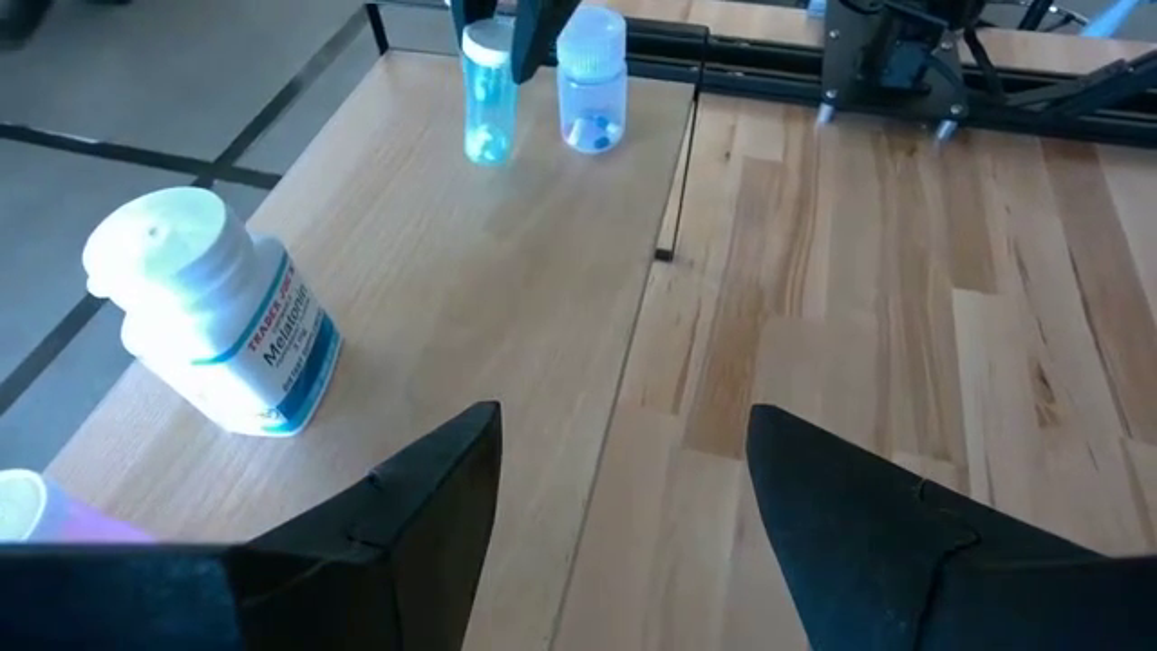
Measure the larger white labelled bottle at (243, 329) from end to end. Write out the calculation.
Physical span ≈ 8.7 cm
Opposite edges: (107, 217), (322, 394)
Span in the image = √((322 - 107)² + (394 - 217)²) = 278 px
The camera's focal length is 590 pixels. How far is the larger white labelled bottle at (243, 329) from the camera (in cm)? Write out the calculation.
Depth = focal length × physical span / span in the image = 590 × 8.7 / 278 = 18.5 cm
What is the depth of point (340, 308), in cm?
25.3
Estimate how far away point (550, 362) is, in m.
0.233
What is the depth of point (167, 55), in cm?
221.1
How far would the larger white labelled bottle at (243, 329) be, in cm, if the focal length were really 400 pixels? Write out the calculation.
Depth = focal length × physical span / span in the image = 400 × 8.7 / 278 = 12.5 cm
